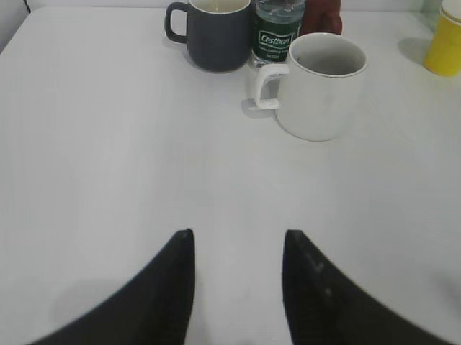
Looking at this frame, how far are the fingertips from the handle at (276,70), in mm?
282mm

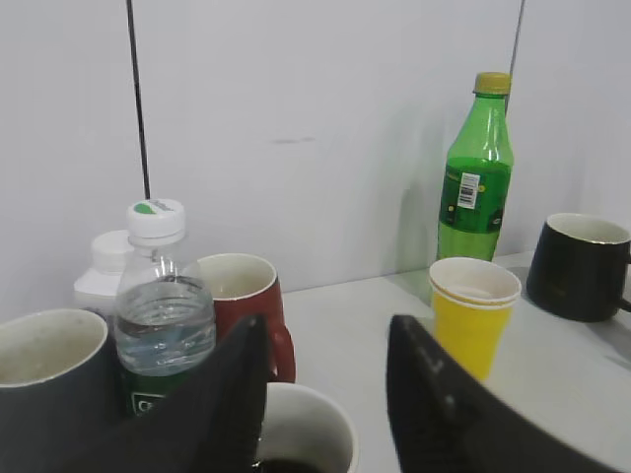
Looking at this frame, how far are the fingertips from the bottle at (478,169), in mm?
357mm

